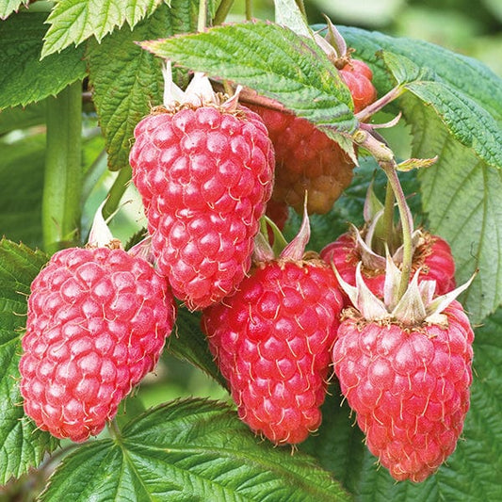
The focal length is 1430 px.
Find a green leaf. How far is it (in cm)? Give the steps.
Location: (190, 461)
Opposite edges: (63, 461), (337, 484)
Span in pixels = sqrt((337 - 63)^2 + (484 - 461)^2) = 275 px
Actual span: about 5.0 cm
Distance from the camera = focal length * actual span / span in pixels = 1430 * 5.0 / 275 = 26.0 cm
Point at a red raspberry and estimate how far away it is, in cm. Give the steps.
Location: (203, 194)
Opposite edges: (202, 107), (203, 305)
Span in pixels = sqrt((203 - 202)^2 + (305 - 107)^2) = 198 px
Actual span: about 3.2 cm
Distance from the camera = focal length * actual span / span in pixels = 1430 * 3.2 / 198 = 23.1 cm
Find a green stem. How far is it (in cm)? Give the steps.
Location: (62, 170)
Opposite edges: (58, 249), (70, 85)
Span in pixels = sqrt((70 - 58)^2 + (249 - 85)^2) = 164 px
Actual span: about 3.3 cm
Distance from the camera = focal length * actual span / span in pixels = 1430 * 3.3 / 164 = 28.8 cm
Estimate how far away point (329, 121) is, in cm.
22.8
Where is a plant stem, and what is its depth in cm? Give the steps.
Location: (399, 195)
Opposite edges: (371, 131), (407, 287)
Span in pixels = sqrt((407 - 371)^2 + (287 - 131)^2) = 160 px
Actual span: about 2.6 cm
Distance from the camera = focal length * actual span / span in pixels = 1430 * 2.6 / 160 = 23.2 cm
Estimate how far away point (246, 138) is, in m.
0.232
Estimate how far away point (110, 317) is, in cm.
23.5
